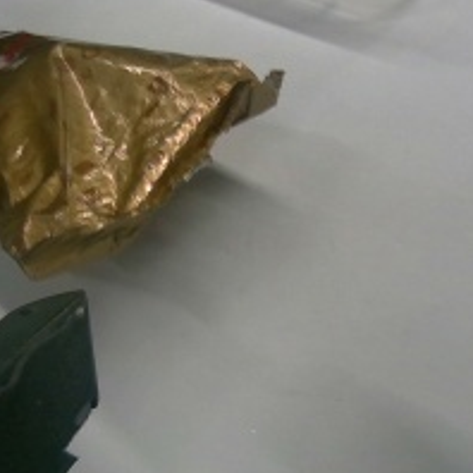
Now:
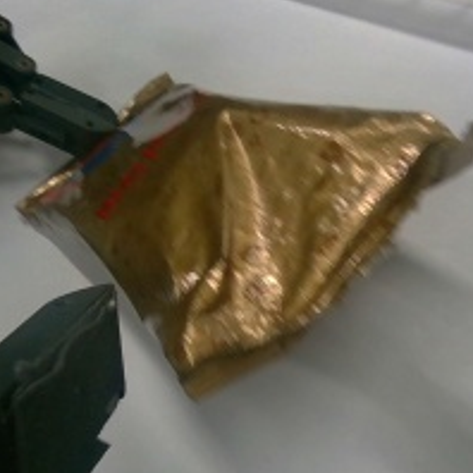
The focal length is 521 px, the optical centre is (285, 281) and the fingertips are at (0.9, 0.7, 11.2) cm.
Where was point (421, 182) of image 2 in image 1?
[232, 112]
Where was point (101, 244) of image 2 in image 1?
out of view
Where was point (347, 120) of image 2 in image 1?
[171, 62]
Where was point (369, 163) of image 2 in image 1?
[190, 96]
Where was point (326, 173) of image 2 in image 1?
[153, 102]
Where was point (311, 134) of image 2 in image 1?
[139, 71]
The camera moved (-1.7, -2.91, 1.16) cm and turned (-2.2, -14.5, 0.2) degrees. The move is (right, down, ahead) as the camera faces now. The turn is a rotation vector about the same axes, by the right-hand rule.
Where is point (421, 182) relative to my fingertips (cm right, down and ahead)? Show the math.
Match in image 1: (232, 112)
Lens distortion: small
Corrected for the turn = (232, 112) rotated by (2.2, 14.5, -0.2) degrees = (364, 88)
Parallax in y = 88 - 182 = -94 px
Pixels from centre = 88 - 281 = -193 px
Depth = (focal length * move down - pixels from centre * move ahead) / parallax = (521 * (-2.91) - (-193) * 1.16) / (-94) = (-1516.11 - (-223.88)) / (-94) = -1292.23 / (-94) = 13.7 cm
Right of the camera = (x - centre x) * depth / focal length = (421 - 285) * 13.7 / 521 = 3.6 cm
Down from the camera = (y - centre y) * depth / focal length = (182 - 281) * 13.7 / 521 = -2.6 cm
Offset = (right, down, depth) - fingertips = (3.6, -2.6, 13.7) - (0.9, 0.7, 11.2) = (2.7, -3.3, 2.5) cm
Between the fingers? no
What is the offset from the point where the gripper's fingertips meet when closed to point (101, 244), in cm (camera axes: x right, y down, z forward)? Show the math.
Match in image 1: out of view, so can't triangulate
Depth by eye ≈ 16.4 cm
Right of the camera = (x - centre x) * depth / focal length = (101 - 285) * 16.4 / 521 = -5.8 cm
Down from the camera = (y - centre y) * depth / focal length = (244 - 281) * 16.4 / 521 = -1.2 cm
Offset = (right, down, depth) - fingertips = (-5.8, -1.2, 16.4) - (0.9, 0.7, 11.2) = (-6.7, -1.9, 5.2) cm
Between the fingers? no
